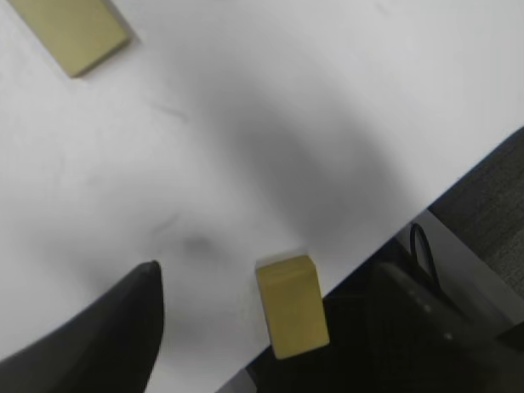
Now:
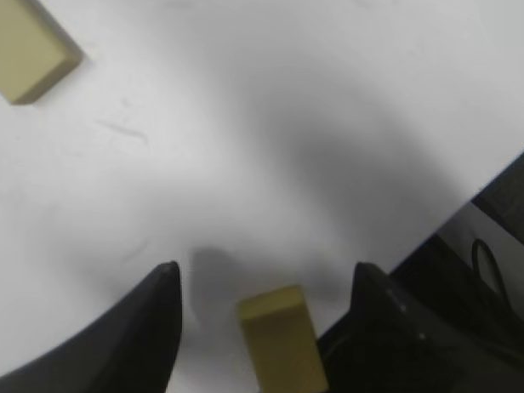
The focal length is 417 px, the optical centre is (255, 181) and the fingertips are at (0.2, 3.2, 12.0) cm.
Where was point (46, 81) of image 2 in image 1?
[103, 58]
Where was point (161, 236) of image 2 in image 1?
[191, 210]
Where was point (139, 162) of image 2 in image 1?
[177, 138]
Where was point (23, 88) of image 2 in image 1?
[84, 63]
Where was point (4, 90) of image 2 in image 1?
[64, 64]
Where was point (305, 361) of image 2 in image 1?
[313, 318]
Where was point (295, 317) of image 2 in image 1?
[307, 282]
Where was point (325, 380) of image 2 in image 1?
[327, 335]
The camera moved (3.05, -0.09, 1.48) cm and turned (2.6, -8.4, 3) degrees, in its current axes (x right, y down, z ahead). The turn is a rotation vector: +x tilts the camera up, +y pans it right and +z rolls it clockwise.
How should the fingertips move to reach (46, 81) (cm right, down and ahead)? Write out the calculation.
Same point in image 1: (103, 58)
Lens distortion: small
Without the rotation = (103, 58) rotated by (-2.6, 8.4, -3) degrees = (165, 89)
Parallax in x = 165 - 46 = 119 px
Pixels from centre = 165 - 255 = -90 px
Depth = (focal length * move right - pixels from centre * move ahead) / parallax = (417 * 3.05 - (-90) * 1.48) / 119 = (1271.85 - (-133.2)) / 119 = 1405.05 / 119 = 11.8 cm
Right of the camera = (x - centre x) * depth / focal length = (46 - 255) * 11.8 / 417 = -5.9 cm
Down from the camera = (y - centre y) * depth / focal length = (81 - 181) * 11.8 / 417 = -2.8 cm
From the fingertips = (right, down, depth) - fingertips = (-5.9, -2.8, 11.8) - (0.2, 3.2, 12.0) = (-6.1, -6.0, -0.2) cm
Is that point where the fingertips would close? no
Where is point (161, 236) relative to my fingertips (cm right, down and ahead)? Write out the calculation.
Same point in image 1: (191, 210)
Lens distortion: small
Without the rotation = (191, 210) rotated by (-2.6, 8.4, -3) degrees = (255, 230)
Parallax in x = 255 - 161 = 94 px
Pixels from centre = 255 - 255 = 0 px
Depth = (focal length * move right - pixels from centre * move ahead) / parallax = (417 * 3.05 - 0 * 1.48) / 94 = (1271.85 - 0) / 94 = 1271.85 / 94 = 13.5 cm
Right of the camera = (x - centre x) * depth / focal length = (161 - 255) * 13.5 / 417 = -3.0 cm
Down from the camera = (y - centre y) * depth / focal length = (236 - 181) * 13.5 / 417 = 1.8 cm
From the fingertips = (right, down, depth) - fingertips = (-3.0, 1.8, 13.5) - (0.2, 3.2, 12.0) = (-3.2, -1.4, 1.5) cm
Is that point where the fingertips would close? no
